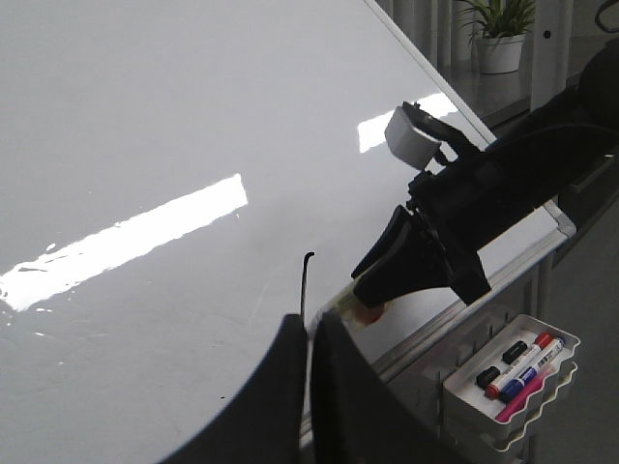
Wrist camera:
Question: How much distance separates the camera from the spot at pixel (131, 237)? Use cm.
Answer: 39.7 cm

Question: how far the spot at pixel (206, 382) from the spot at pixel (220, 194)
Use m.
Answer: 0.171 m

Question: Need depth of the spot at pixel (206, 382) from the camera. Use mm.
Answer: 360 mm

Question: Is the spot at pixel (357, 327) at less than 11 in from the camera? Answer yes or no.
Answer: no

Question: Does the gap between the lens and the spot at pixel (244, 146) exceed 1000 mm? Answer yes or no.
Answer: no

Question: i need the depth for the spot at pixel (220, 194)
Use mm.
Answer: 450 mm

